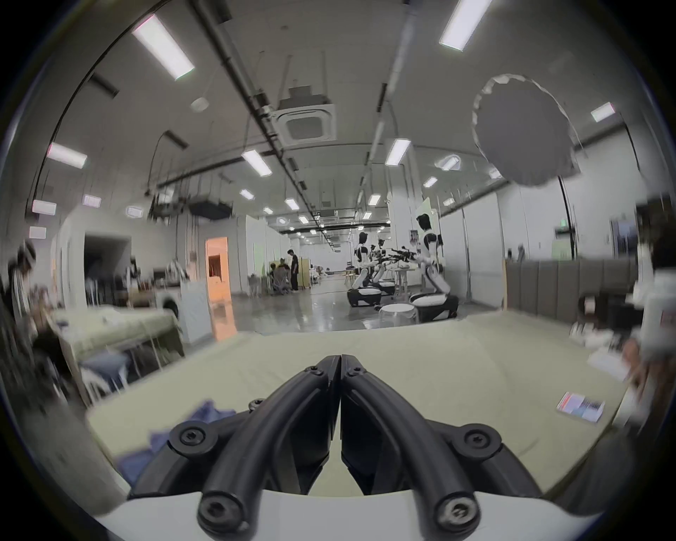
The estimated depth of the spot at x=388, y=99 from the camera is 3.08 metres.
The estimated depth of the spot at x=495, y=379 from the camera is 0.44 metres.
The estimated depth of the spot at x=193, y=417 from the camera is 0.37 metres.
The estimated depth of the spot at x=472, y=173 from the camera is 6.98 metres.
